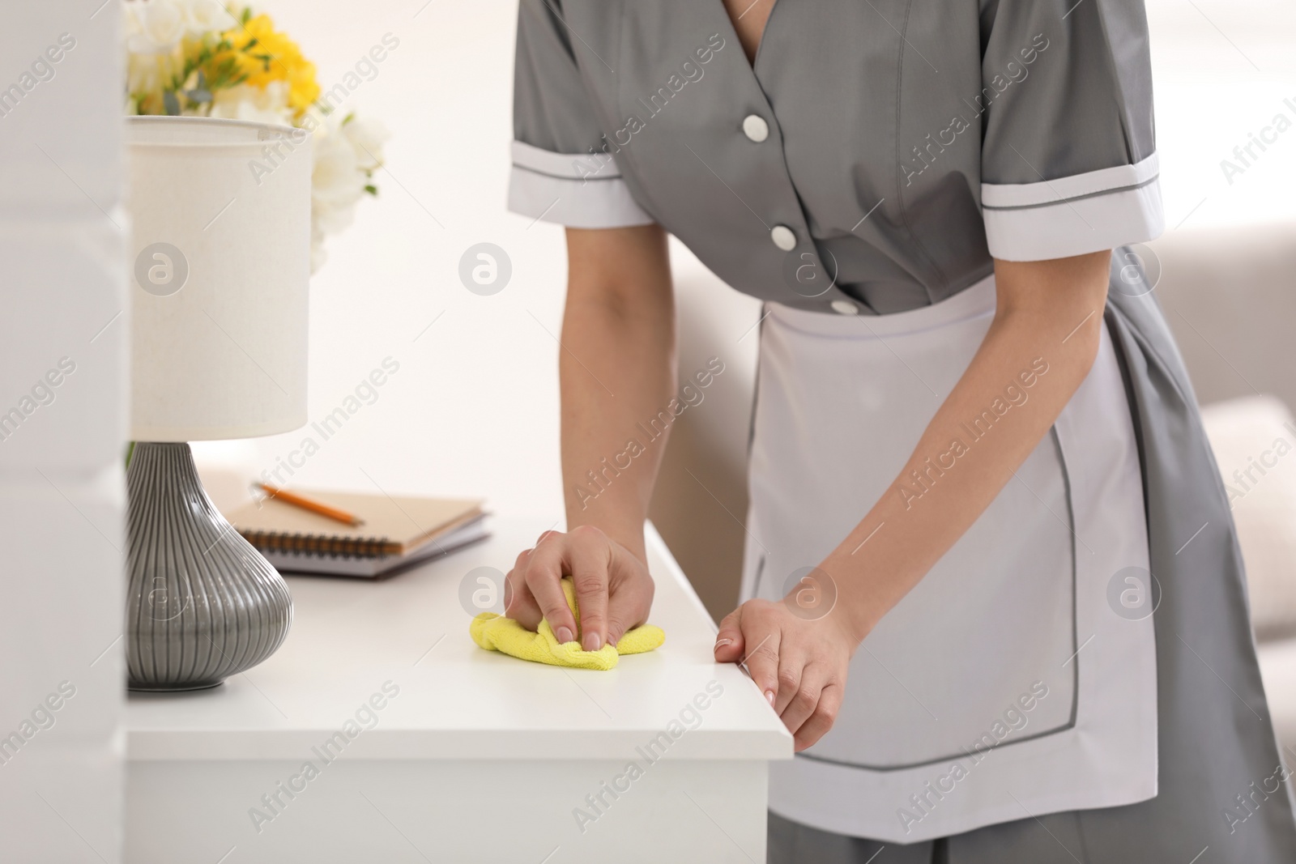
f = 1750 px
Question: Tell me if the white apron would slide into a 0.5 m opening without touching the sides. Answer yes or no.
Answer: yes

Question: How much distance separates the camera from the yellow cleaning cloth (meters)? Number only.
Answer: 1.04

Question: Which lies at a shorter distance from the camera: the table lamp or the beige notebook cover?
Answer: table lamp

Question: Determine the length of the table lamp. Answer in meters. Number only.
Answer: 0.31

